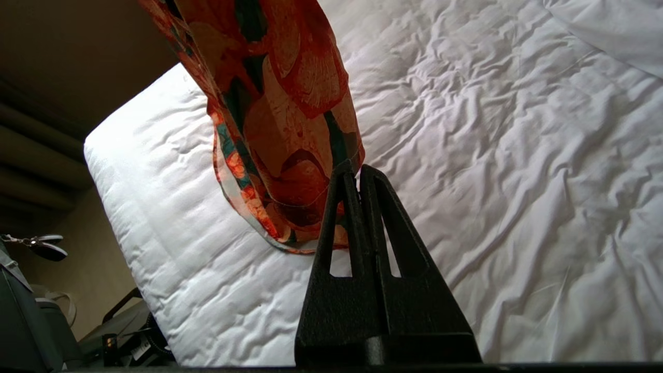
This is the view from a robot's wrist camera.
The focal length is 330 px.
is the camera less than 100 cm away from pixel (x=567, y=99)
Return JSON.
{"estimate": true}
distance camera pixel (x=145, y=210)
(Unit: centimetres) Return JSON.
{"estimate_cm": 72.6}
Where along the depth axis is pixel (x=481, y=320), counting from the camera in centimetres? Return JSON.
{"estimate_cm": 52.0}
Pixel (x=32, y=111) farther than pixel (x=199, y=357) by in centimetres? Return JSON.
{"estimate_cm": 71.6}
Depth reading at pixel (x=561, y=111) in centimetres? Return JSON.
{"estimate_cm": 62.3}
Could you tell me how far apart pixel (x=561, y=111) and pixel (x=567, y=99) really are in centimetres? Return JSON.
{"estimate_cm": 3.1}
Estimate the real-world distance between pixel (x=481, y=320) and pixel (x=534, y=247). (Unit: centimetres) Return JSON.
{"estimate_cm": 15.0}
